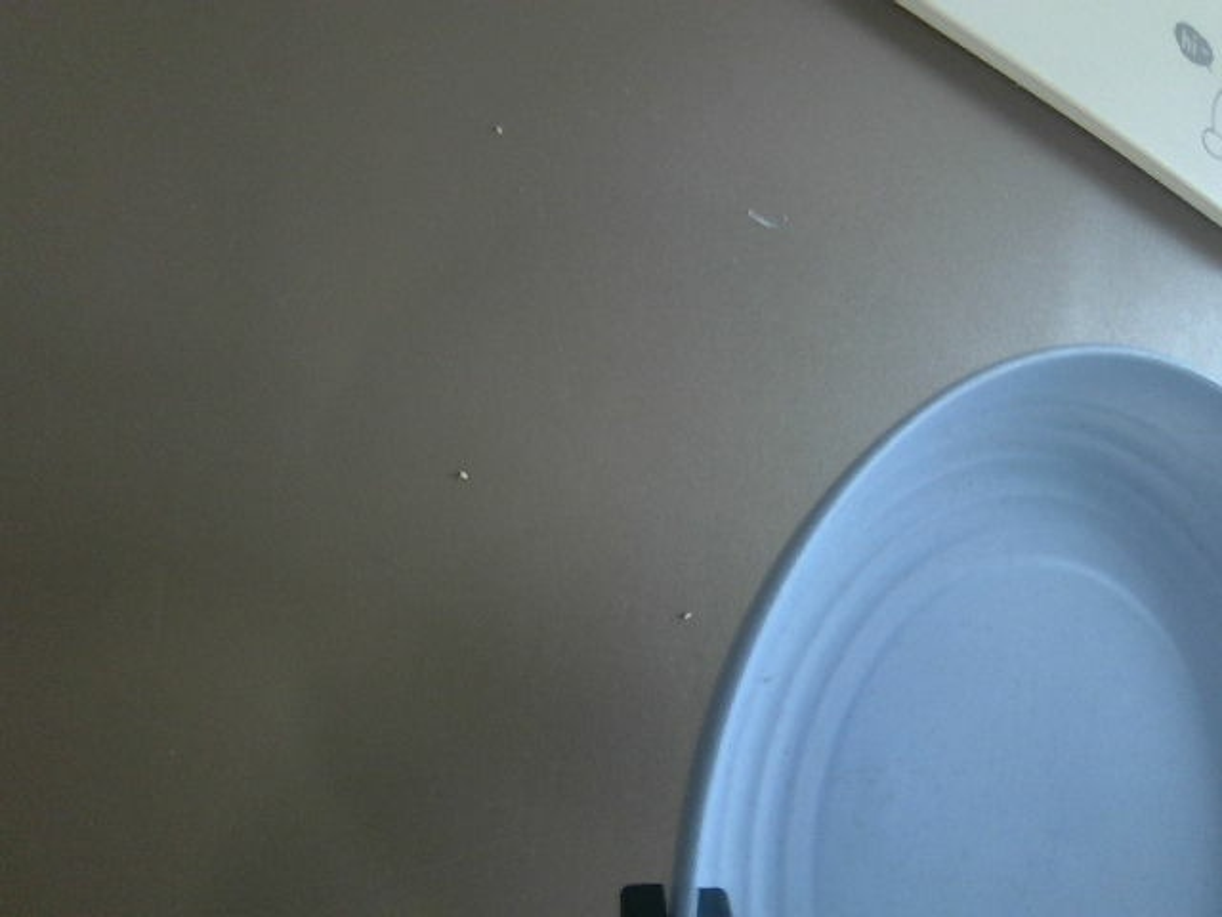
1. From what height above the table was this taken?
The camera is at 22.6 centimeters.
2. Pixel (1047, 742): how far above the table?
Its height is 8.3 centimeters.
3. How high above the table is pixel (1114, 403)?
It's 10.0 centimeters up.
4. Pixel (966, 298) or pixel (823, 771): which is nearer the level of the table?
Pixel (966, 298) is lower.
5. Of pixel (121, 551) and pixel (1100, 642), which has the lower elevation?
Pixel (121, 551) is lower.
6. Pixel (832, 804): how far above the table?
Its height is 8.0 centimeters.
